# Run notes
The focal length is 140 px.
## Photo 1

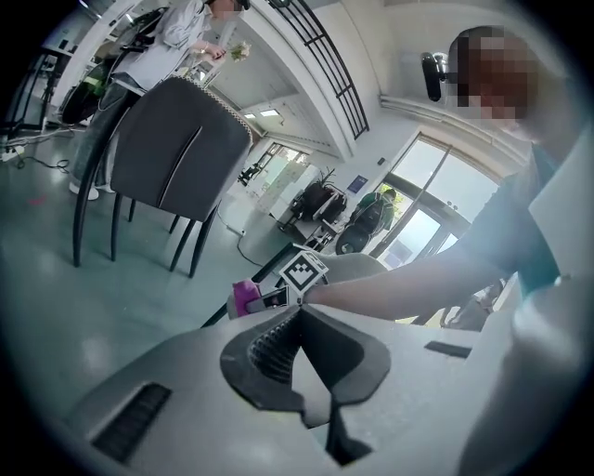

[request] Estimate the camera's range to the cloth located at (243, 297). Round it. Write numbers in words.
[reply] twenty-nine centimetres
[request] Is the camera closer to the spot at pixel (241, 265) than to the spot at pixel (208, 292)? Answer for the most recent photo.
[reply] no
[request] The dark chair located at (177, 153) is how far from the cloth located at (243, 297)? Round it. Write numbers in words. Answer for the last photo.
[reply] forty-three centimetres
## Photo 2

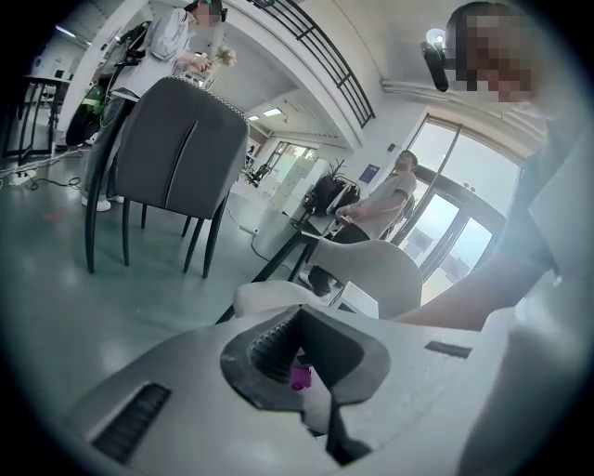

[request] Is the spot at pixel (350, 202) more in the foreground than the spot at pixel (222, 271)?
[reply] no
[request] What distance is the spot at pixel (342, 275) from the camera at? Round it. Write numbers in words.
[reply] fifty-three centimetres
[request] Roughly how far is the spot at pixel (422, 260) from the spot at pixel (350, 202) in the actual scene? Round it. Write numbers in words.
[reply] one hundred eighty-two centimetres
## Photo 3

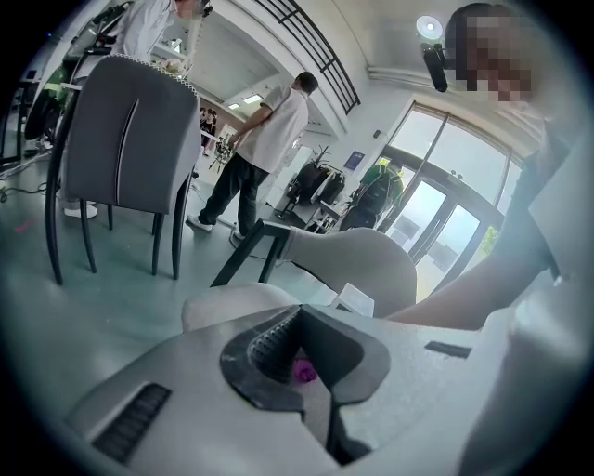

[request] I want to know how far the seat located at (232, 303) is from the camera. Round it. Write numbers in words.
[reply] twenty-nine centimetres
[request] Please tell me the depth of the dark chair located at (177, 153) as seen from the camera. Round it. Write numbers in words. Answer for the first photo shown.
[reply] twenty-nine centimetres
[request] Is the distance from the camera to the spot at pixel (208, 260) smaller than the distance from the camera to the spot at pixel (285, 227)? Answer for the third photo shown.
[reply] no
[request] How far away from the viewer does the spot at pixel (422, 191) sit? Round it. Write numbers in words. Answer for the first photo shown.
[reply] two hundred forty-one centimetres
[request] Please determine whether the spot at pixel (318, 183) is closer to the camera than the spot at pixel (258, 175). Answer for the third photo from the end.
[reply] yes
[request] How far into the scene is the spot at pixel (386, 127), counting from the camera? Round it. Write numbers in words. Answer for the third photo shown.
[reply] two hundred thirty-five centimetres
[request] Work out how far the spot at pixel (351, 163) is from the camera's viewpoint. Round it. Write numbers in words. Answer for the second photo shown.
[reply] three hundred eighteen centimetres
